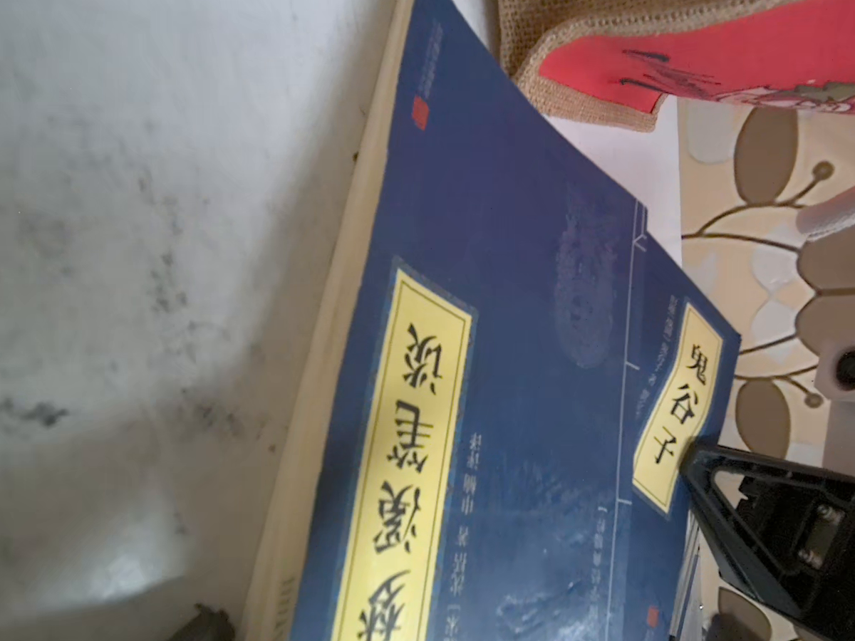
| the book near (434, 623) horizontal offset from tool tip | 0.8 cm to the left |
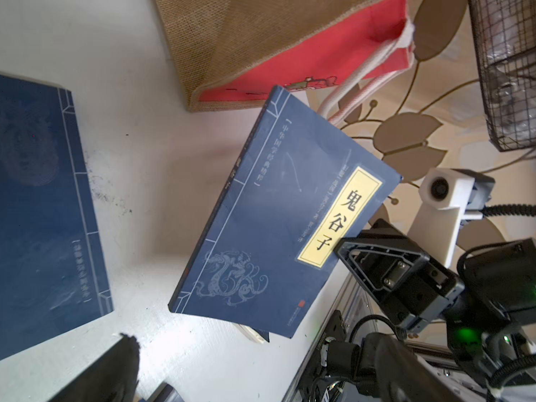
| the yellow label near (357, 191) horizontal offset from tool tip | 9.2 cm to the right |
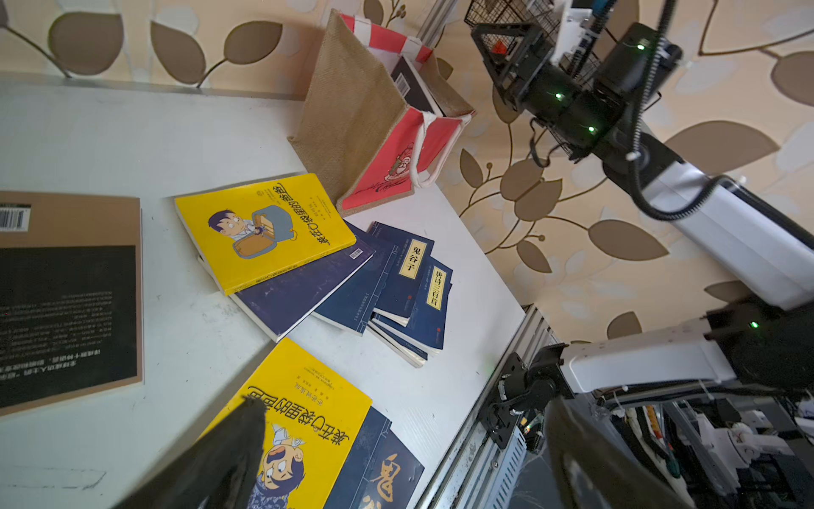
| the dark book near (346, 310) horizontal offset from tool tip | 9.0 cm to the left |
